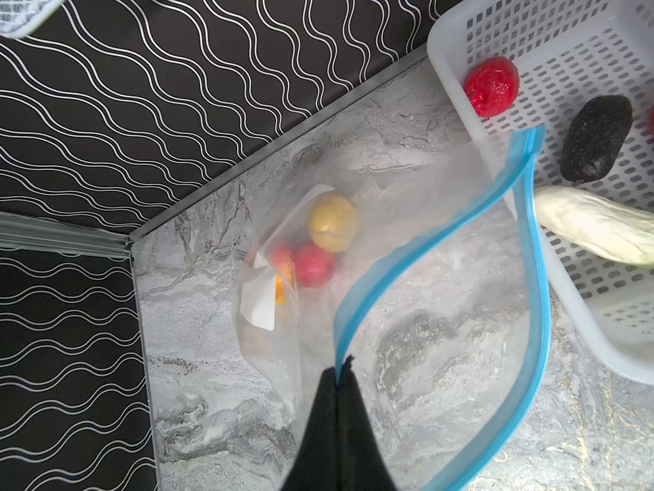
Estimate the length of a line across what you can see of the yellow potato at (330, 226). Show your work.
Actual span ≈ 7.5 cm
Endpoints: (320, 247), (345, 197)
Span in the image = √((345 - 320)² + (247 - 197)²) = 56 px
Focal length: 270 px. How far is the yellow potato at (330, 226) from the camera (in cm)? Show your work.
Distance = focal length × actual span / span in the image = 270 × 7.5 / 56 = 36.2 cm
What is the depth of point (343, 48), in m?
0.396
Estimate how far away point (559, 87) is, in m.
0.330
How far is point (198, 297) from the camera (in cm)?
45.5
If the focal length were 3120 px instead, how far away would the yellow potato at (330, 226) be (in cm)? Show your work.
Distance = focal length × actual span / span in the image = 3120 × 7.5 / 56 = 417.9 cm
